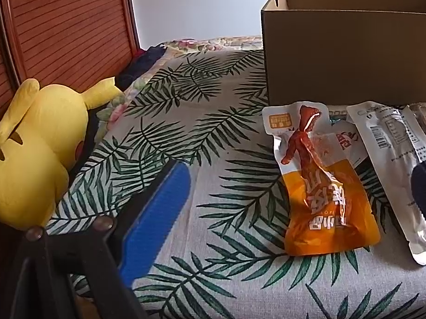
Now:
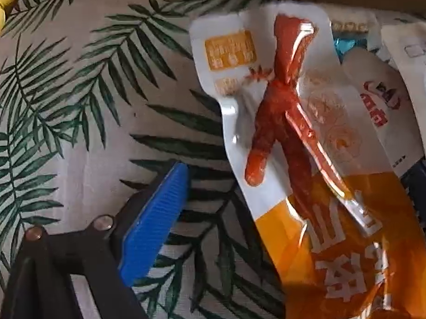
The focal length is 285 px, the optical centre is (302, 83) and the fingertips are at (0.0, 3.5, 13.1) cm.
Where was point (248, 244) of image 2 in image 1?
[282, 198]
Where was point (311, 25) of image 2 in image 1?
[318, 111]
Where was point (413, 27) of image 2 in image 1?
[363, 103]
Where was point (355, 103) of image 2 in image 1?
[333, 138]
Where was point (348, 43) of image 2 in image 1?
[337, 120]
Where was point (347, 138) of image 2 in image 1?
[328, 150]
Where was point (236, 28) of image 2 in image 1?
[283, 112]
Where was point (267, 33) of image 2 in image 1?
[296, 113]
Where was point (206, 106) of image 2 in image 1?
[265, 149]
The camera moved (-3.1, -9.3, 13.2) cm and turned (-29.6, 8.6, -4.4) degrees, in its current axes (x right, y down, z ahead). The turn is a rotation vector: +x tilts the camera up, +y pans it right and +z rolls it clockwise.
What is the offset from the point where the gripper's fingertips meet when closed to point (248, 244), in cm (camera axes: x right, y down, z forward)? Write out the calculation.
Match in image 1: (282, 198)
Lens distortion: large, but it mostly cancels out here
With the camera's turn undone = (282, 198) rotated by (29.6, -8.6, 4.4) degrees = (237, 42)
Parallax in y = 42 − 244 = -202 px
Pixels from centre = 42 − 83 = -41 px
Depth = (focal length × move down − pixels from centre × move ahead) / parallax = (285 × (-9.3) − (-41) × 13.2) / (-202) = (-2650.5 − (-541.2)) / (-202) = -2109.3 / (-202) = 10.4 cm
Right of the camera ≈ -2.2 cm
Down from the camera ≈ 6.7 cm
From the fingertips = (right, down, depth) − fingertips = (-2.2, 6.7, 10.4) − (0.0, 3.5, 13.1) = (-2.2, 3.2, -2.7) cm
Between the fingers? no
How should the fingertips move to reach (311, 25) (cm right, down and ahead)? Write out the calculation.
Match in image 1: (318, 111)
Lens distortion: small
With the camera's turn undone = (318, 111) rotated by (29.6, -8.6, 4.4) degrees = (277, -45)
Parallax in y = -45 − 25 = -70 px
Pixels from centre = -45 − 83 = -128 px
Depth = (focal length × move down − pixels from centre × move ahead) / parallax = (285 × (-9.3) − (-128) × 13.2) / (-70) = (-2650.5 − (-1689.6)) / (-70) = -960.9 / (-70) = 13.7 cm
Right of the camera = (x − centre x) × depth / focal length = (311 − 302) × 13.7 / 285 = 0.4 cm
Down from the camera = (y − centre y) × depth / focal length = (25 − 83) × 13.7 / 285 = -2.8 cm
From the fingertips = (right, down, depth) − fingertips = (0.4, -2.8, 13.7) − (0.0, 3.5, 13.1) = (0.4, -6.3, 0.6) cm
Between the fingers? no
